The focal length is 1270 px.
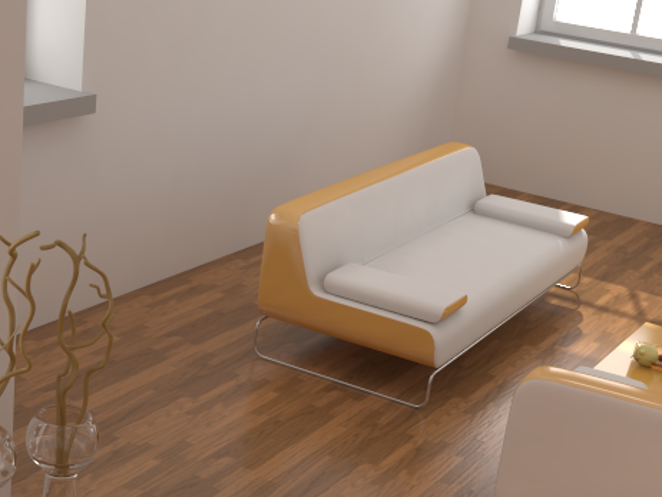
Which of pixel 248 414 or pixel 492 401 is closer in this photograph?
pixel 248 414

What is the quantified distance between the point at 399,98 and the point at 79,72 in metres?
3.12

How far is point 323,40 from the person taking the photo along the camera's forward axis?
700 centimetres

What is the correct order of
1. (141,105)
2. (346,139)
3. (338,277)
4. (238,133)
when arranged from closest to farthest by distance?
(338,277)
(141,105)
(238,133)
(346,139)

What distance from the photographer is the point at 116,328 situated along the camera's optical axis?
5.50 metres

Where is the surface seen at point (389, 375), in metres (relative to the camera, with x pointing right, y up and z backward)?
(0.24, -0.54, -5.37)

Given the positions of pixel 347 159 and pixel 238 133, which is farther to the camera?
pixel 347 159

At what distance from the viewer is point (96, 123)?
5.43 meters

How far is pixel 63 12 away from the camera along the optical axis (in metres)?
5.25

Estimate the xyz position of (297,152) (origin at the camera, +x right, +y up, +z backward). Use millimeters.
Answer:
(-189, 525, -7056)

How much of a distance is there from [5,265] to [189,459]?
1277 mm

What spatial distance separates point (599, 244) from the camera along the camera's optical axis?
7707 millimetres

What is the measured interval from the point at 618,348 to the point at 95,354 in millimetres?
2251

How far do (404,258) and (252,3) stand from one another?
153 cm

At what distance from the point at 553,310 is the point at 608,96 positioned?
2351mm

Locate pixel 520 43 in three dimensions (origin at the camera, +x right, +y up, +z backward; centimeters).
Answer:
(122, 132, -844)

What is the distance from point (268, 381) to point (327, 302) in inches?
15.8

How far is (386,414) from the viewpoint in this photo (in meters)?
4.99

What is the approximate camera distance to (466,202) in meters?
6.64

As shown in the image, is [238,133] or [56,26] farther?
[238,133]

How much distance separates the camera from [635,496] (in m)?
3.76

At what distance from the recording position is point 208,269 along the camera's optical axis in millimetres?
6395

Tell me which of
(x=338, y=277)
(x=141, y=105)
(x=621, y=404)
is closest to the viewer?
(x=621, y=404)
